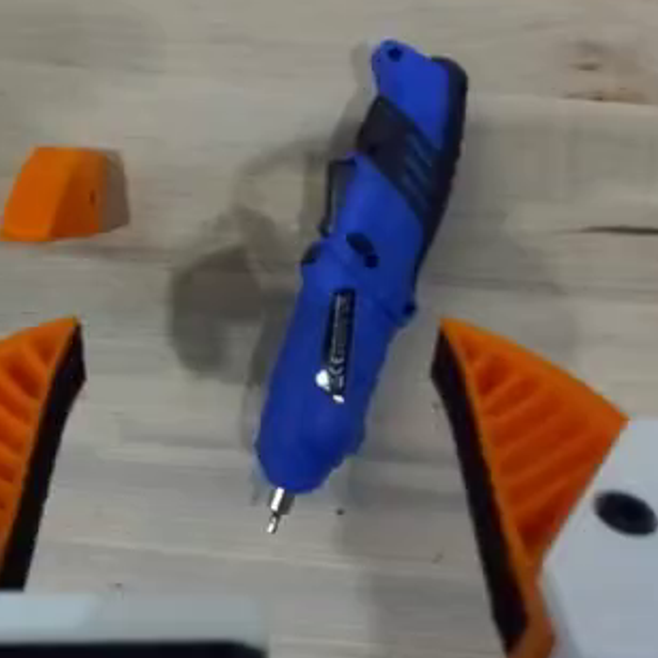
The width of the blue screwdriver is 52 mm.
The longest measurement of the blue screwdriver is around 204 mm.
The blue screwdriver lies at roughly 339 mm from the camera.
